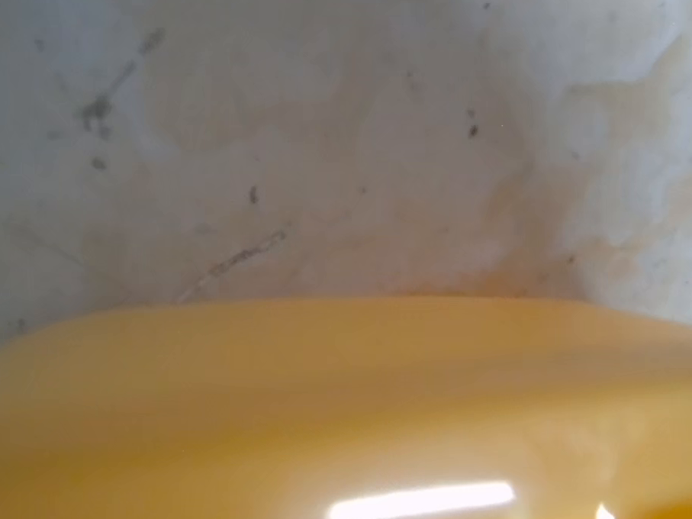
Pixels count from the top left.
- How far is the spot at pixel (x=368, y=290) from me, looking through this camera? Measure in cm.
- 9.0 centimeters.
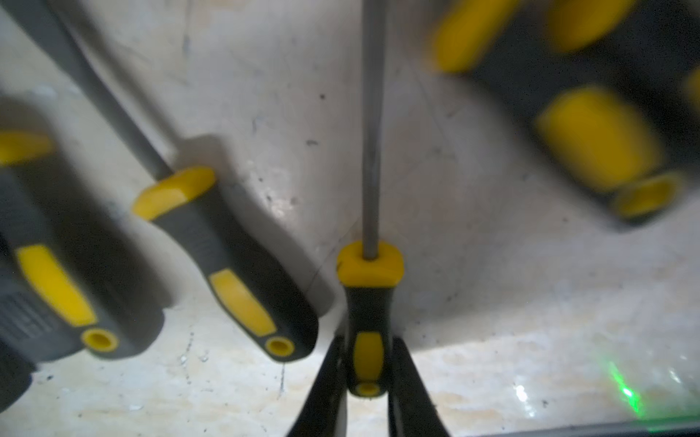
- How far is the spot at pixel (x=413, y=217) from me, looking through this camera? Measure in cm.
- 6.4 centimeters.
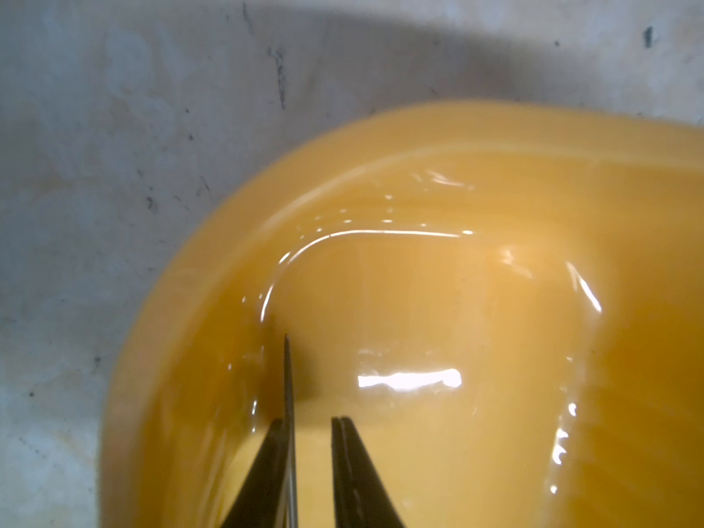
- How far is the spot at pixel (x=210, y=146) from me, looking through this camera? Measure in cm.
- 9.1 centimeters.
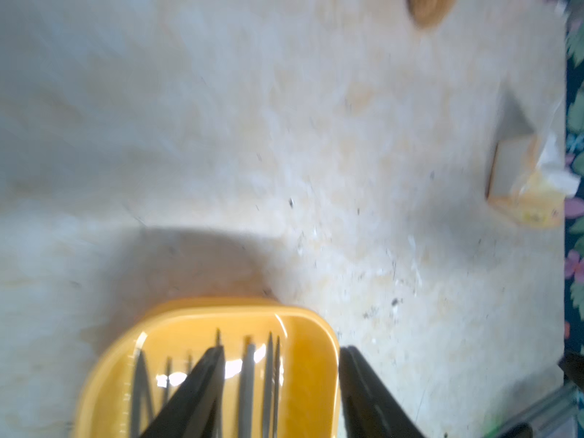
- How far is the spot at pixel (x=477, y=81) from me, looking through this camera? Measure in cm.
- 39.0 centimeters.
